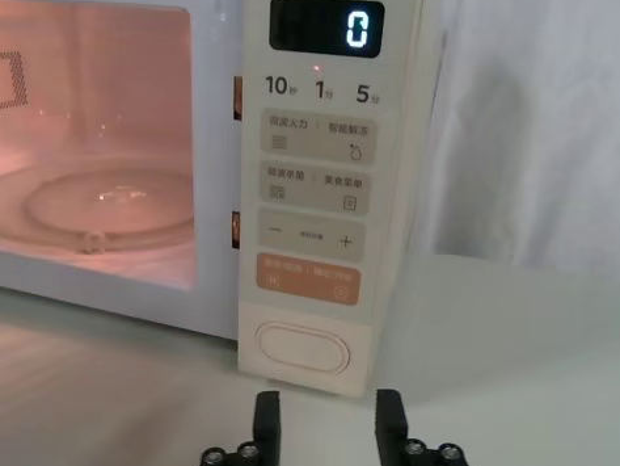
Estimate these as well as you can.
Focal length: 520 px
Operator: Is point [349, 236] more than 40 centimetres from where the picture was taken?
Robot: no
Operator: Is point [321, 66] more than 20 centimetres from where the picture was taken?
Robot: yes
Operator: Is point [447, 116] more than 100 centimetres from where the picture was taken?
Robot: no
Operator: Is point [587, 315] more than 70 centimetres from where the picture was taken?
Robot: no
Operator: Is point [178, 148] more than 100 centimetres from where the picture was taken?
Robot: no
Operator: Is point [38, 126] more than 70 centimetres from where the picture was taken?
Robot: no
